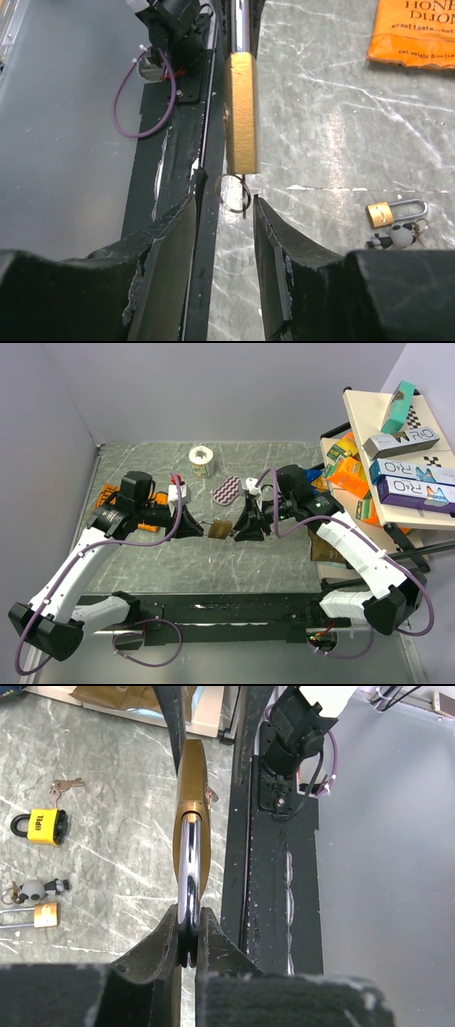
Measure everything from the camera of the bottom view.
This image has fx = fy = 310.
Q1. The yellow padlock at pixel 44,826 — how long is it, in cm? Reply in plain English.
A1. The object referred to as the yellow padlock at pixel 44,826 is roughly 7.4 cm long.

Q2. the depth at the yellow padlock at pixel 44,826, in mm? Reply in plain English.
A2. The distance between the lens and the yellow padlock at pixel 44,826 is 404 mm.

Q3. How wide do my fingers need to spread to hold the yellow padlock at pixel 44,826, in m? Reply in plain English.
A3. The yellow padlock at pixel 44,826 measures 0.046 m across.

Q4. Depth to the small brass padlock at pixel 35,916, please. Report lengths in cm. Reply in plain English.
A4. From where the picture was taken, the small brass padlock at pixel 35,916 is about 37.9 cm away.

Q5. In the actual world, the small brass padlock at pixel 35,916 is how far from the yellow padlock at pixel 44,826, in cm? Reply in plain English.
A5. Straight-line distance, the small brass padlock at pixel 35,916 to the yellow padlock at pixel 44,826: 11.8 cm.

